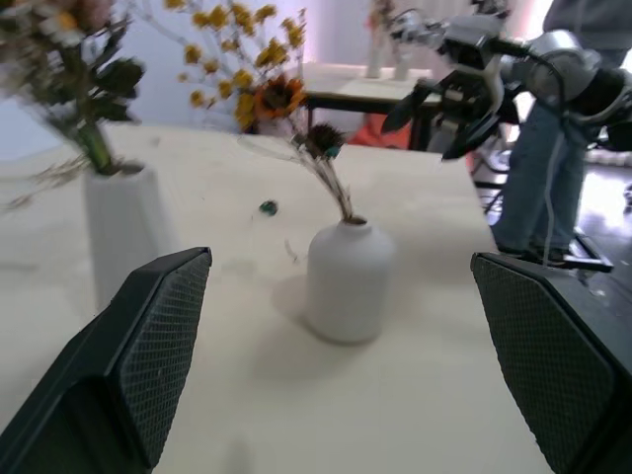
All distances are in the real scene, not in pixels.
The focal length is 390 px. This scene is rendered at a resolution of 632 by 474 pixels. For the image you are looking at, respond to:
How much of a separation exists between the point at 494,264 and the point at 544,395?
0.032m

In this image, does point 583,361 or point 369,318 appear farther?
point 369,318

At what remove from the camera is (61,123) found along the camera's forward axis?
9.23 inches

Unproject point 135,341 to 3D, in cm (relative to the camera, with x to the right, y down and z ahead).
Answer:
(-2.9, 1.6, 6.2)

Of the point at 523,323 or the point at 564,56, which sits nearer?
the point at 523,323

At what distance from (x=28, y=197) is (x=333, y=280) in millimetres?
481

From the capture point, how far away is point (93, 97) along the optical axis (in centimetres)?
23.3

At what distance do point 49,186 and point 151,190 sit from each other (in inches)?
17.73

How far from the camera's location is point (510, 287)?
0.085 meters

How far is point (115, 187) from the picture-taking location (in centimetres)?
25.3

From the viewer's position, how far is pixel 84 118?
235mm

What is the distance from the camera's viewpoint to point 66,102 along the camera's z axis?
226 mm

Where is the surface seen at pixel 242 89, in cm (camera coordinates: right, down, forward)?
(-4.6, -9.4, 24.3)

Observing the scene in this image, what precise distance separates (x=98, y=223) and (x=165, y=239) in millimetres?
45

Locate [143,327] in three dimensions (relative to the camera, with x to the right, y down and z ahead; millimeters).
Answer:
(-29, 15, 64)

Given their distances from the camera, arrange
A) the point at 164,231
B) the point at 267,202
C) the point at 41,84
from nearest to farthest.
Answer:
the point at 41,84 < the point at 164,231 < the point at 267,202

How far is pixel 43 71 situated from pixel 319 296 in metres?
0.231

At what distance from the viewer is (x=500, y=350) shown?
88 millimetres

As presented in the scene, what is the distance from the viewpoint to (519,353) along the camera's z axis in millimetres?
79

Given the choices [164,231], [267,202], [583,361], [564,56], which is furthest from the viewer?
[267,202]

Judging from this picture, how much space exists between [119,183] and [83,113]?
46mm

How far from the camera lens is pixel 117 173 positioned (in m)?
0.260

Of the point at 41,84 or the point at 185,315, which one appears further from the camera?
the point at 41,84
